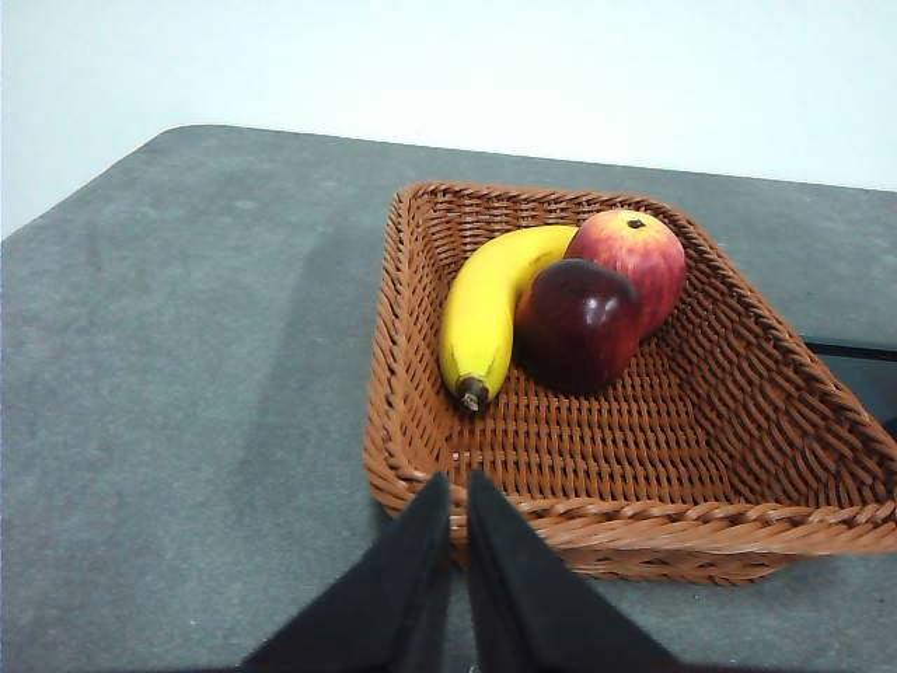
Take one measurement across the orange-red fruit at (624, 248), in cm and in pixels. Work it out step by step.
Physical size ≈ 6.8 cm
Edge pixels: (593, 215), (676, 303)
Apparent size = √((676 - 593)² + (303 - 215)²) = 121 px
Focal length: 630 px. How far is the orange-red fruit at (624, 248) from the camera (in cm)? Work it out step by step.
Distance from the camera = focal length × physical size / apparent size = 630 × 6.8 / 121 = 35.4 cm
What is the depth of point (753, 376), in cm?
30.0
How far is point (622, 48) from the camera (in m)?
0.660
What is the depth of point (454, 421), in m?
0.298
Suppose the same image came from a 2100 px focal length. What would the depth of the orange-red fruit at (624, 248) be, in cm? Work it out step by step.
Distance from the camera = focal length × physical size / apparent size = 2100 × 6.8 / 121 = 118.0 cm
